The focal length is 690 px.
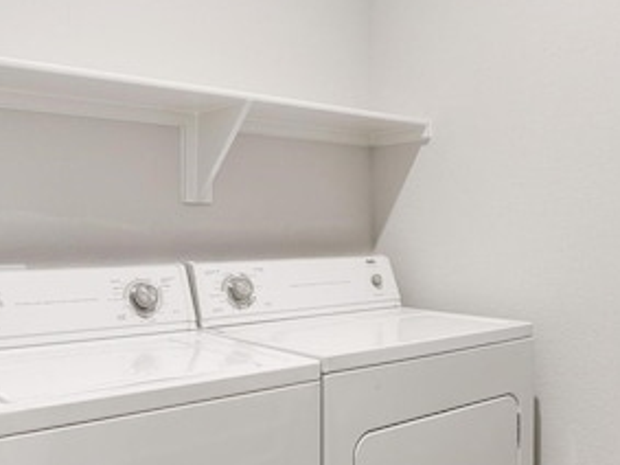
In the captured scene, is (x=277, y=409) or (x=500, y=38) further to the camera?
(x=500, y=38)

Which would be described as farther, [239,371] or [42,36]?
[42,36]

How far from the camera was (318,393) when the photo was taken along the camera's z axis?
51.9 inches

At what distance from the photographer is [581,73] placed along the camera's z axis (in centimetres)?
175

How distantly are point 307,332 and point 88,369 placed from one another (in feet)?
1.90

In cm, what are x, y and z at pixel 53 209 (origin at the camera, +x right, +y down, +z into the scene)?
(-63, -6, 173)

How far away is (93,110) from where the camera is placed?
177 cm

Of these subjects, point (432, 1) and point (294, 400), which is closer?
point (294, 400)

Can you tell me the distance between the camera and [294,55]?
2.21 m

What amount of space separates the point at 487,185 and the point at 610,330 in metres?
0.54

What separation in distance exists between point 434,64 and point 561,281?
806mm

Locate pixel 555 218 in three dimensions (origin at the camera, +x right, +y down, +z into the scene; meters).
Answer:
(0.66, -0.04, 1.81)

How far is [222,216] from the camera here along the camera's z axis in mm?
2023

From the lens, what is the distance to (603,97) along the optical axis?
5.58 feet

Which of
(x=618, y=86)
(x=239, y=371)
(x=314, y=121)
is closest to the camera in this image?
(x=239, y=371)

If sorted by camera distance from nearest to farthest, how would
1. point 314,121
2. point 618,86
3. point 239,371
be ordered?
point 239,371 → point 618,86 → point 314,121

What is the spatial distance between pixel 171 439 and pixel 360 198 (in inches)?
55.0

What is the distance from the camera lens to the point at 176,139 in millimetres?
1936

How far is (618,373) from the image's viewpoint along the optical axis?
1676mm

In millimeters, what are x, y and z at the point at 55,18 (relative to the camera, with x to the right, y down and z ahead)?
(-625, -530, 1740)

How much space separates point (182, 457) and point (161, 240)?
33.8 inches

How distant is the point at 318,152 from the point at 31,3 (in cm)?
94

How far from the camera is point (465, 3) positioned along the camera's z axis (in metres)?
2.06
